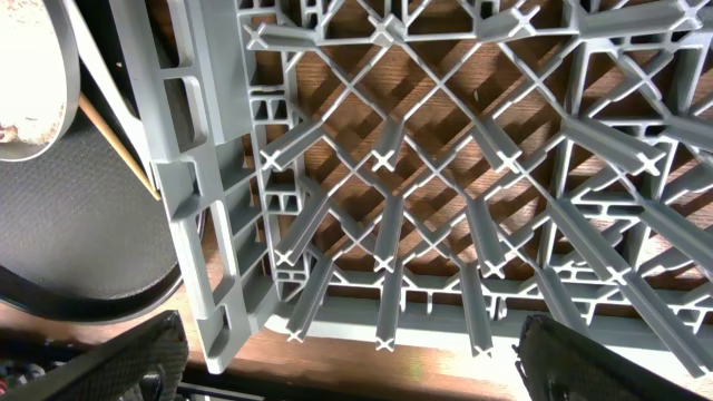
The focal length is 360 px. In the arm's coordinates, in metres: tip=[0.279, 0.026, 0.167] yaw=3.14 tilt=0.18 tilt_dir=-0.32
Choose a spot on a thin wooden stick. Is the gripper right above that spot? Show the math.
Thin wooden stick: at (85, 105)
Going straight down, the gripper lands at: (396, 159)
Gap right in the picture ≈ -0.240 m
Gap up in the picture ≈ 0.034 m
Picture right, in the arm's axes = (cos(yaw), sin(yaw)) = (cos(3.14), sin(3.14)) = (-1.000, 0.002)
Picture up, in the arm's axes = (-sin(yaw), cos(yaw)) = (-0.002, -1.000)
Move = gap right * picture right + gap up * picture up = -0.240 * (-1.000, 0.002) + 0.034 * (-0.002, -1.000) = (0.240, -0.034) m
Goal = tip + move = (0.279, 0.026) + (0.240, -0.034) = (0.519, -0.008) m
Distance to move = sqrt(0.240^2 + (-0.034)^2) = 0.242 m
Lined up (within 0.02 m)? 0.242 >= 0.02, so no
